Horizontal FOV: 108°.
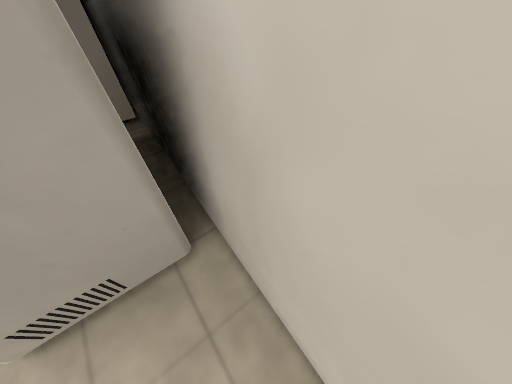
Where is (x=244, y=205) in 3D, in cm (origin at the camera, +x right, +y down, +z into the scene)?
(-2.3, 2.7, 38.0)

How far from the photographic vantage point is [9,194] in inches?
10.09

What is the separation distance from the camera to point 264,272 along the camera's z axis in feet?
1.619

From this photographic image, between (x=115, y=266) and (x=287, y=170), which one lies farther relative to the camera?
(x=115, y=266)

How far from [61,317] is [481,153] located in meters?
0.795

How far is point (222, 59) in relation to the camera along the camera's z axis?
0.701 feet

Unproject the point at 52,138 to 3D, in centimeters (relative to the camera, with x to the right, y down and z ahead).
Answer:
(-26.7, -7.0, 24.6)

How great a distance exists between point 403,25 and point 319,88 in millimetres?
53

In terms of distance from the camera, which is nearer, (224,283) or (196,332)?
(196,332)

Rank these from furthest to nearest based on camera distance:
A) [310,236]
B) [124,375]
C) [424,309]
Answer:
1. [124,375]
2. [310,236]
3. [424,309]

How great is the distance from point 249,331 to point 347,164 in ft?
2.064

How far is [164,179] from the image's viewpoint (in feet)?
3.088

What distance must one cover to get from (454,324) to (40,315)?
0.730 metres

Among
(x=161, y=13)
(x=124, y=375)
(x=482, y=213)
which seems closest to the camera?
(x=482, y=213)

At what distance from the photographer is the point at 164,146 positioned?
3.200 feet

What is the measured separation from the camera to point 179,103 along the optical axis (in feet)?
1.388

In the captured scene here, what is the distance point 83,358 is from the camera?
20.47 inches

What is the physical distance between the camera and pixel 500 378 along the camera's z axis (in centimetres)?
12.4

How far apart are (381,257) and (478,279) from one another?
0.055 metres

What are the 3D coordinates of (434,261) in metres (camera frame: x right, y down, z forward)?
(0.118, 0.046, 0.124)

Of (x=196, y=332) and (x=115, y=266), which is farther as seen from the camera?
(x=196, y=332)

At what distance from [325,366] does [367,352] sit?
0.265 metres

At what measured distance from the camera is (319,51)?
123 millimetres
